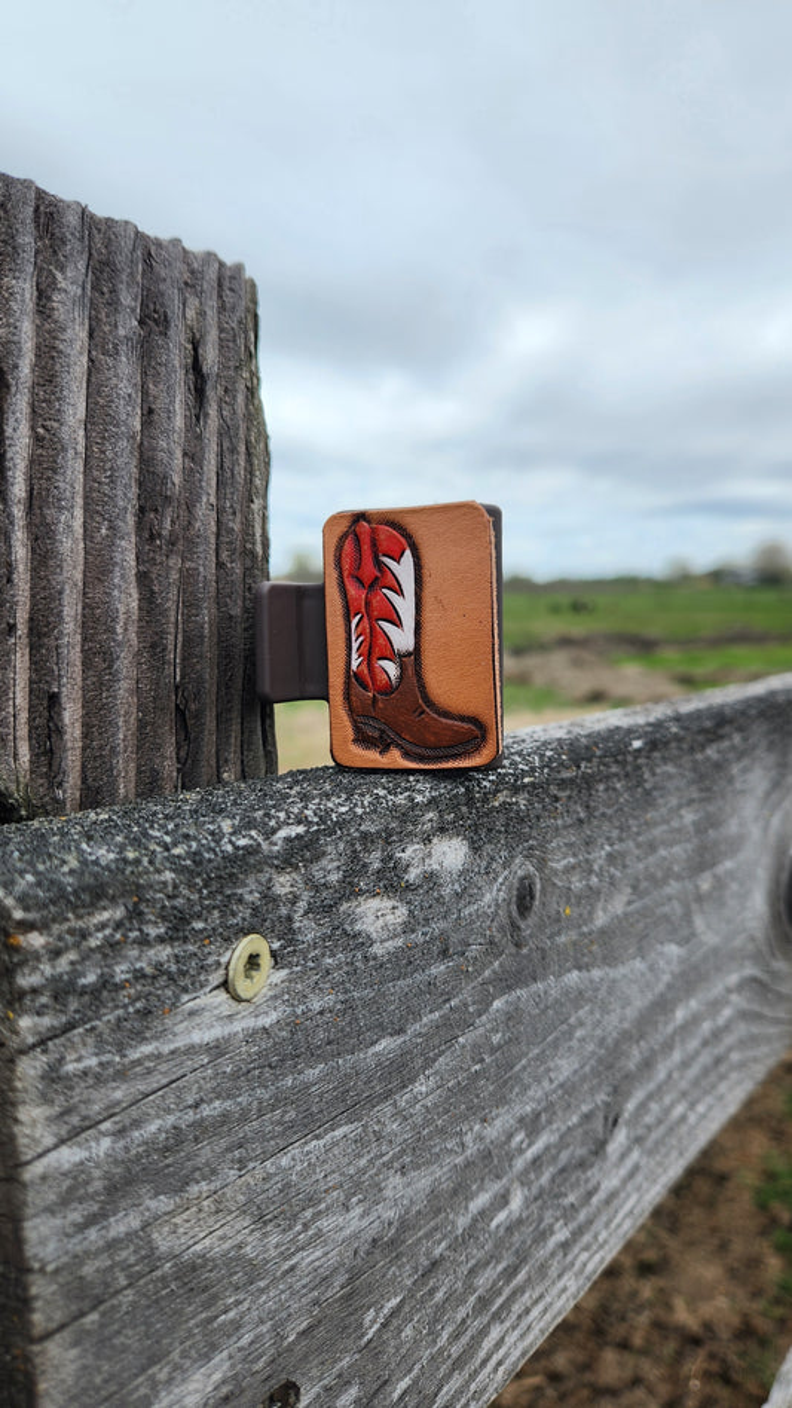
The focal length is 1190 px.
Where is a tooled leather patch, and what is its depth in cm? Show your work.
Pixel: (397, 657)
Edges: (367, 515), (418, 764)
Apparent size = sqrt((418 - 367)**2 + (764 - 515)**2) = 254 px
Physical size ~ 5.8 cm
Depth = focal length * physical size / apparent size = 1190 * 5.8 / 254 = 27.2 cm
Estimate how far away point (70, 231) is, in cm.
24.2
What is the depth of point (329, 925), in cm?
23.5
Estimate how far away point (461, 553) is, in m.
0.263
